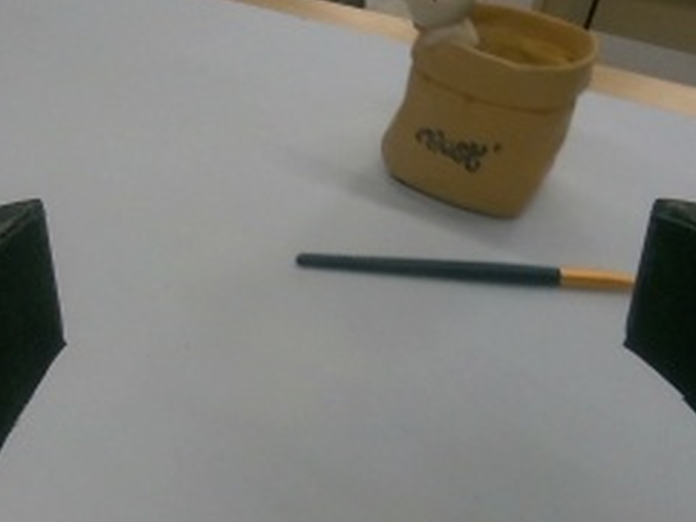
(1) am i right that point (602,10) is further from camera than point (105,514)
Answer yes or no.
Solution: yes
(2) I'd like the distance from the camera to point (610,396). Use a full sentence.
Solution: Along the camera's viewing axis, point (610,396) is 8.9 in out.
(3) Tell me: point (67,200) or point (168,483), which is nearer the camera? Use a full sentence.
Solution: Of point (168,483) and point (67,200), the one nearer the lens is point (168,483).
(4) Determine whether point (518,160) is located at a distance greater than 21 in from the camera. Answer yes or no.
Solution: no
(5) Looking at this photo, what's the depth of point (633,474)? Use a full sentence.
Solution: Point (633,474) is at a depth of 8.0 in.
